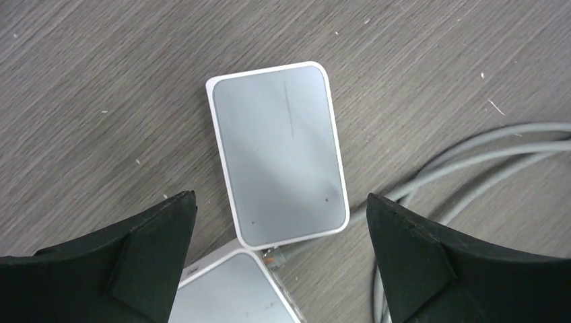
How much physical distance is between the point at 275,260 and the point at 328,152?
0.080m

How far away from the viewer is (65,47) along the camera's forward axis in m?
0.170

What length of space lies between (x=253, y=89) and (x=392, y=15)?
10.7cm

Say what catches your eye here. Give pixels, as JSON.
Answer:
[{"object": "cable plug", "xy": [281, 256]}]

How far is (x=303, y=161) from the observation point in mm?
171

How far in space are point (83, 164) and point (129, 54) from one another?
0.074 meters

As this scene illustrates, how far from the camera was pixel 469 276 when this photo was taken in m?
0.066

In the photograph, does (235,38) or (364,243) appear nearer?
(235,38)

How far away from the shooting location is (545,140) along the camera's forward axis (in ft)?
0.693

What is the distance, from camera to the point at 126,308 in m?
0.084

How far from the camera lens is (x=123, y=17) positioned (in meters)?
0.172

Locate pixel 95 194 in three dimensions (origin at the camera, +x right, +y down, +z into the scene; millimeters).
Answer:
(-118, 20, 180)

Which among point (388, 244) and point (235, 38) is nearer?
point (388, 244)

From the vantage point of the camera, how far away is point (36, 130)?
0.173m

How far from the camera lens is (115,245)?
79 millimetres

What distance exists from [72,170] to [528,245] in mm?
326

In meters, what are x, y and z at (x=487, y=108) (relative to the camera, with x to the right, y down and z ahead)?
(0.144, -0.039, 0.205)

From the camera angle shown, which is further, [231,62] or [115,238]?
[231,62]
